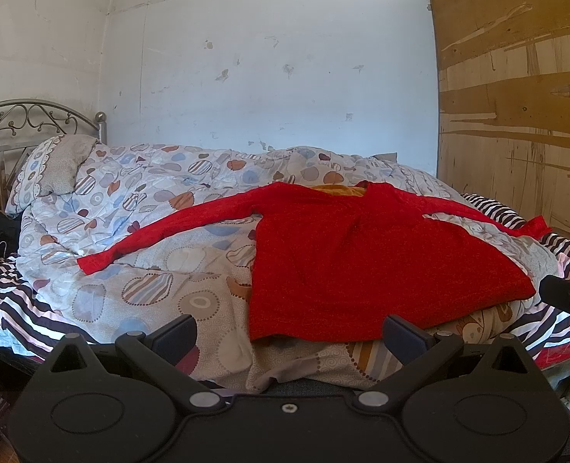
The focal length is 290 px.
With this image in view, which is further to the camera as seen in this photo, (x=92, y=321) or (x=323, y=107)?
(x=323, y=107)

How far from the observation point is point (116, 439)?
0.038m

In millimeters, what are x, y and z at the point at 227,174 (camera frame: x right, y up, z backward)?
(-172, 169, -838)

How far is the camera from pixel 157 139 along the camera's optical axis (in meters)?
1.750

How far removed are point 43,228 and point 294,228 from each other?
28.14 inches

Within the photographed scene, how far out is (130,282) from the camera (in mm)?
380

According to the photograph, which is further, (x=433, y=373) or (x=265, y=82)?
(x=265, y=82)

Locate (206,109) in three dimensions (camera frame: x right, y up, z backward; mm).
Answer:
(-502, 783, -1685)

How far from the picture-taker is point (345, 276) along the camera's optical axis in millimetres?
348

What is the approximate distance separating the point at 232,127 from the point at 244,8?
86.0 centimetres

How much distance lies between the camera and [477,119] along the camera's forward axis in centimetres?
116.3

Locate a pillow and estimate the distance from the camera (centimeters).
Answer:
(51, 167), 73.0 centimeters

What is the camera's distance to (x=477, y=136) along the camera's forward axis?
118.2 centimetres

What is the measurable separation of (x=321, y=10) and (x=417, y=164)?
120.7 cm

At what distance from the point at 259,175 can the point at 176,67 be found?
1.359 m

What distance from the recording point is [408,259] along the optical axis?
365mm

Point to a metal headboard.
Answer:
[28,123]

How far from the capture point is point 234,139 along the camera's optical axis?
5.699ft

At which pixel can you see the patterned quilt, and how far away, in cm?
(152, 259), 43.9 cm

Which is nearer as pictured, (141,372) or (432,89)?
(141,372)
